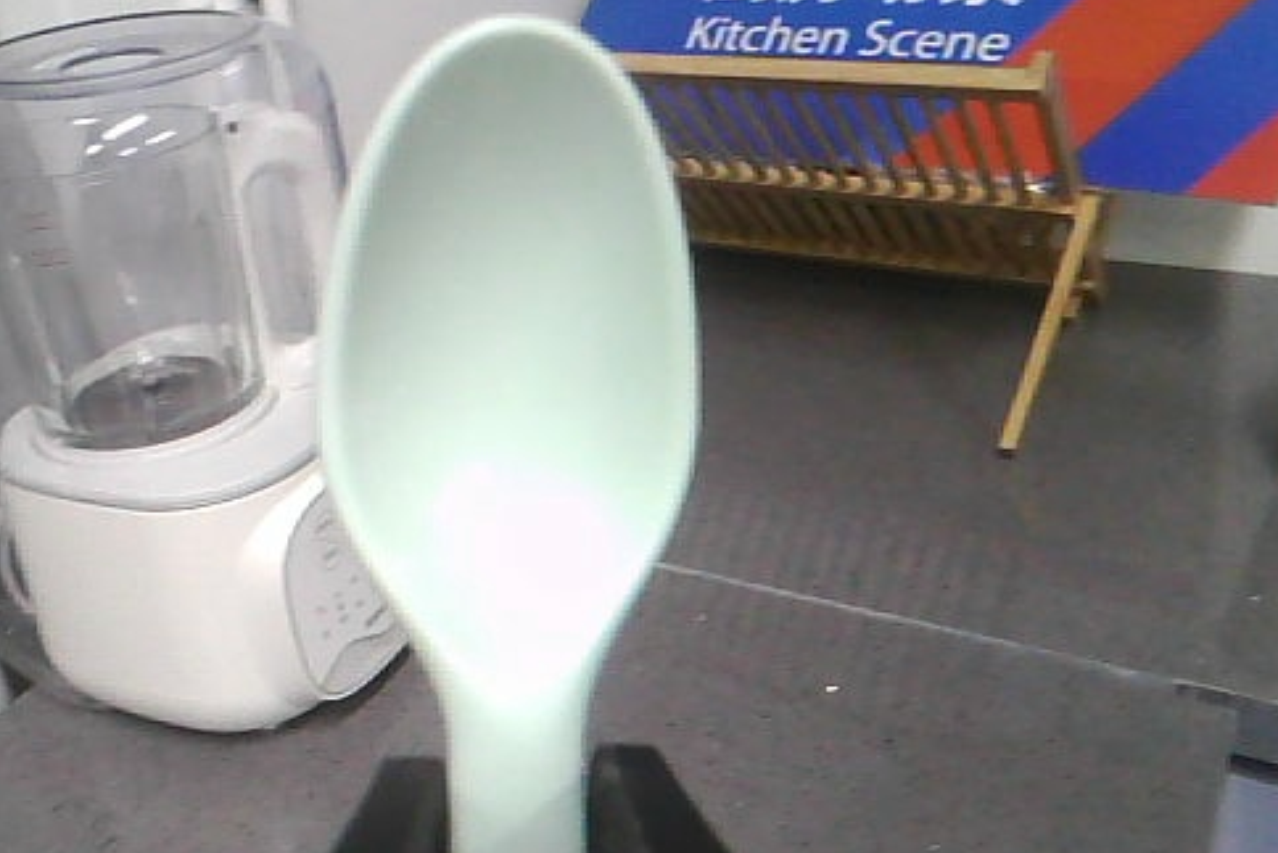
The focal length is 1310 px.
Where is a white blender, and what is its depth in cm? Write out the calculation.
Position in the image: (130, 178)
Edge pixels: (102, 22), (230, 729)
Size in pixels = √((230 − 102)² + (729 − 22)²) = 718 px
True size ≈ 39.8 cm
Distance from the camera = focal length × true size ÷ size in pixels = 1310 × 39.8 ÷ 718 = 72.6 cm
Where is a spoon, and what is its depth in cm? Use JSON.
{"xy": [505, 310], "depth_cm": 14.6}
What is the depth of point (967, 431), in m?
0.98
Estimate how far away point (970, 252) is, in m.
1.08
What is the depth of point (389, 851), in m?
0.10
